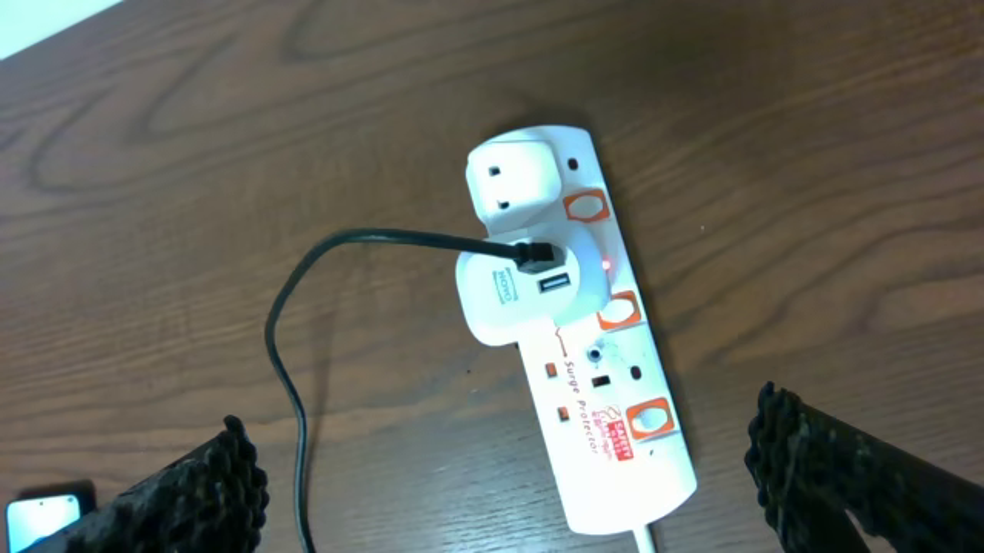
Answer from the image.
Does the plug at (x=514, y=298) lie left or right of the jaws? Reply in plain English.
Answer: With respect to the fingers, the plug at (x=514, y=298) is located on the right.
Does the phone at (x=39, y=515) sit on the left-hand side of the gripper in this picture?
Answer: Yep.
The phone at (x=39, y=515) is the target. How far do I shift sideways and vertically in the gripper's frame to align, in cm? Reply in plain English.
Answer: The alignment correction needed for the phone at (x=39, y=515) in the end effector's frame is 32.1 centimeters to the left and 23.2 centimeters down.
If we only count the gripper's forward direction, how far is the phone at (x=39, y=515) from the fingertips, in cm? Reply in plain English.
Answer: The approach depth from the fingertips to the phone at (x=39, y=515) is about 17.6 centimeters.
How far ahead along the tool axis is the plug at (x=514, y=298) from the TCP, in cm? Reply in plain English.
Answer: The gripper's remaining advance to be level with the plug at (x=514, y=298) is 13.2 centimeters.
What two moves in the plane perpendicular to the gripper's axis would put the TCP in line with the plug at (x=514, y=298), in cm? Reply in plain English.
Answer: To line the gripper up with the plug at (x=514, y=298) in its own frame, it should move 1.2 centimeters to the right and 3.4 centimeters down.
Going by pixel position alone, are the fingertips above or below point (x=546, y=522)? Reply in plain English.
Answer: The fingertips appear above point (x=546, y=522) in the image.
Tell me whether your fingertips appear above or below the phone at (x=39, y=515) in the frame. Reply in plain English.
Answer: The fingertips appear above the phone at (x=39, y=515) in the frame.
